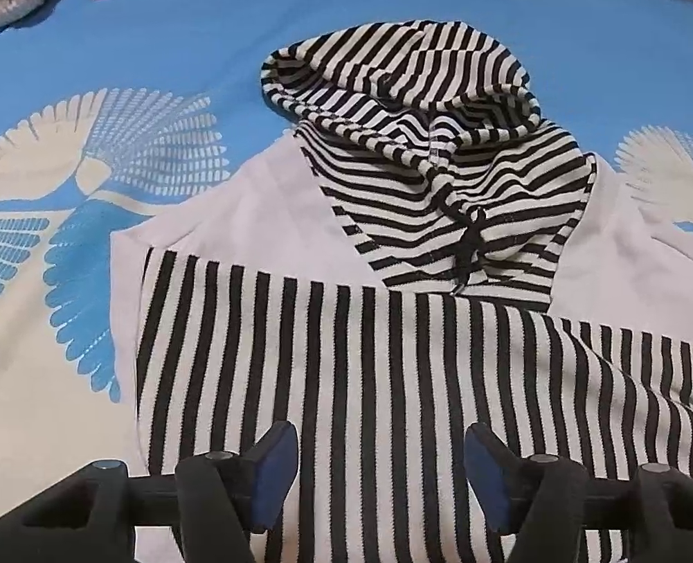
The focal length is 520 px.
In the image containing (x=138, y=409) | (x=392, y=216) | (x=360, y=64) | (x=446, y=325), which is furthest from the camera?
(x=360, y=64)

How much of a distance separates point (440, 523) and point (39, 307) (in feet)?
0.909

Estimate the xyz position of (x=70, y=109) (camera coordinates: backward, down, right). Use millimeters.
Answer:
(-422, -165, -263)

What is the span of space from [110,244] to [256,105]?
0.195 m

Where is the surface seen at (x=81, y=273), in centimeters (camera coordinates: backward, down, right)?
(-31.3, -0.7, -17.8)

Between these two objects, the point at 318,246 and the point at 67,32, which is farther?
the point at 67,32

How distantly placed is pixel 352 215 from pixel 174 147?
15.2 centimetres

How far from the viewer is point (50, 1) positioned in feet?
1.866

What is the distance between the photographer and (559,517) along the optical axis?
73 millimetres

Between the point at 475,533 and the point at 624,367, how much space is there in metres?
0.150

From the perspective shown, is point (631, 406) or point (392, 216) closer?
point (631, 406)

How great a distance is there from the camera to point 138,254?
29.1 centimetres

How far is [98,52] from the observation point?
0.481 metres

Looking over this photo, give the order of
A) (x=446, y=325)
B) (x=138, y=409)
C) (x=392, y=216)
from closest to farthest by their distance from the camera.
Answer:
(x=138, y=409) → (x=446, y=325) → (x=392, y=216)

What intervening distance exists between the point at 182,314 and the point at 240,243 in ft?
0.211

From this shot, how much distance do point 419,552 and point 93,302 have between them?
0.243m

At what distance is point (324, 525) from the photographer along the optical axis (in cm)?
23.7

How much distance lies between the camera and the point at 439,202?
345 mm

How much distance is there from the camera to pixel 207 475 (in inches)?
3.57

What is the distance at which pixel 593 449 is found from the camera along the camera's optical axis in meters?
0.264

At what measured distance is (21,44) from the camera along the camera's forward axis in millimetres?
504

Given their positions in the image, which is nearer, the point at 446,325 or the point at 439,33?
the point at 446,325

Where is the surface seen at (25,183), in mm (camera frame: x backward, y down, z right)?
(-363, -84, -267)
